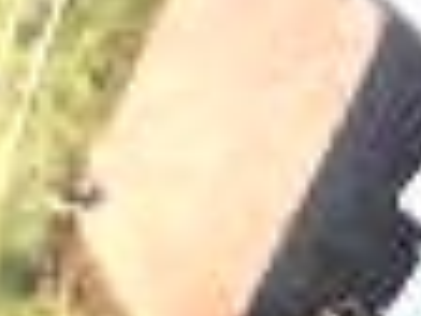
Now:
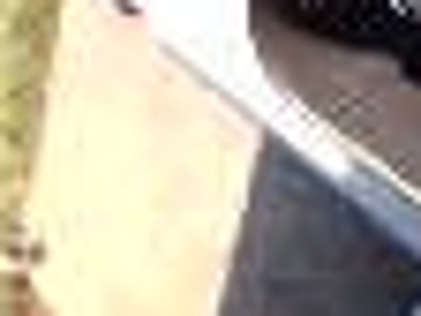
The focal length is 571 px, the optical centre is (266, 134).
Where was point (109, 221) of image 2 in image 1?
[175, 174]
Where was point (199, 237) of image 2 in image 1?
[263, 198]
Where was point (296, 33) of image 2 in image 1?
out of view
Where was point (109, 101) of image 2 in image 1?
[205, 60]
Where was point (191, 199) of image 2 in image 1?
[264, 161]
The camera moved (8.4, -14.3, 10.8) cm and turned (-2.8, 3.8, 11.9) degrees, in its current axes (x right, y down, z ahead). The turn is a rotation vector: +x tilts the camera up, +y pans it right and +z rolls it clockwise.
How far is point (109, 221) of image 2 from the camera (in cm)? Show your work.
Match in image 1: (175, 174)
Lens distortion: too large to triangulate
Estimated depth ≈ 155.9 cm
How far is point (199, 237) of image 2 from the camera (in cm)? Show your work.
Match in image 1: (263, 198)
Lens distortion: small
Without the rotation = (263, 198) rotated by (2.8, -3.8, -11.9) degrees = (236, 173)
Disparity in y = 173 − 237 = -64 px
Pixels from centre = 173 − 134 = 39 px
Depth = (focal length × move down − pixels from centre × move ahead) / disparity = (571 × (-14.3) − 39 × 10.8) / (-64) = (-8165.3 − 421.2) / (-64) = -8586.5 / (-64) = 134.2 cm
